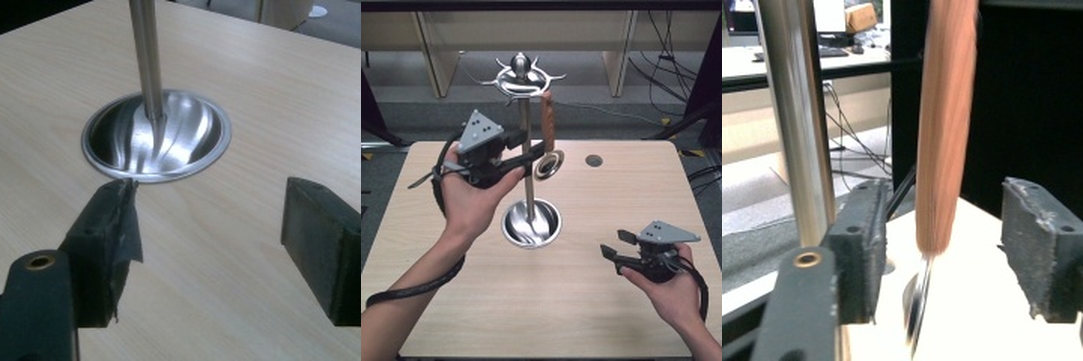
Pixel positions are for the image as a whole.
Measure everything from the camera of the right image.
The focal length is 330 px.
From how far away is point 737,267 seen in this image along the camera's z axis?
1.969 meters

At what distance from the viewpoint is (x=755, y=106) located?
76.75 inches

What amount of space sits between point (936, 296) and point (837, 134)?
1.982 meters

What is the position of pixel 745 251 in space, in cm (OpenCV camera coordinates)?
(-97.6, 44.6, 207.9)

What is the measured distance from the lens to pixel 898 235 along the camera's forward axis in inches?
23.54

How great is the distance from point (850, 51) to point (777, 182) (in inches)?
50.27

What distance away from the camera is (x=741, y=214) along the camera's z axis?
2429mm

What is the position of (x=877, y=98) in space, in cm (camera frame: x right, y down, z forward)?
(-17.4, -58.5, 234.8)

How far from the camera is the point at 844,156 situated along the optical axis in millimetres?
3128

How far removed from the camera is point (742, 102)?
189.7 cm

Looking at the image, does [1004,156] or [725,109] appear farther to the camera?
[725,109]

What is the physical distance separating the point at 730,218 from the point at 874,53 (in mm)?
1543

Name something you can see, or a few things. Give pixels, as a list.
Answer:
- blurred handle (946, 113)

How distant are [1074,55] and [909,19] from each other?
73.4cm

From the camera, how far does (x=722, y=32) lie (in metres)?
2.337

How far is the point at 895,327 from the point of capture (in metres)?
0.431

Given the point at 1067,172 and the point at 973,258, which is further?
the point at 1067,172

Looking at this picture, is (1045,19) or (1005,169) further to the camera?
(1005,169)
